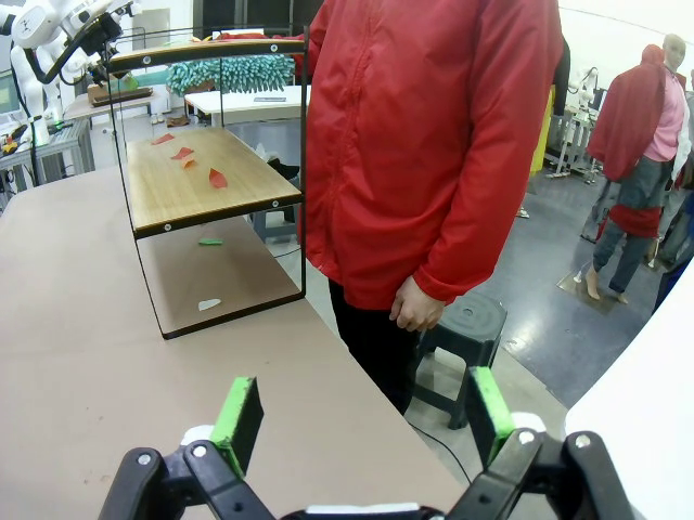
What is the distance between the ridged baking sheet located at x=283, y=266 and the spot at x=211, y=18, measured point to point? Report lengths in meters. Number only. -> Not in the image.
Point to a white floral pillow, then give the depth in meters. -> Not in the image.
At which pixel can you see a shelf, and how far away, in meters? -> x=233, y=199, 0.44 m
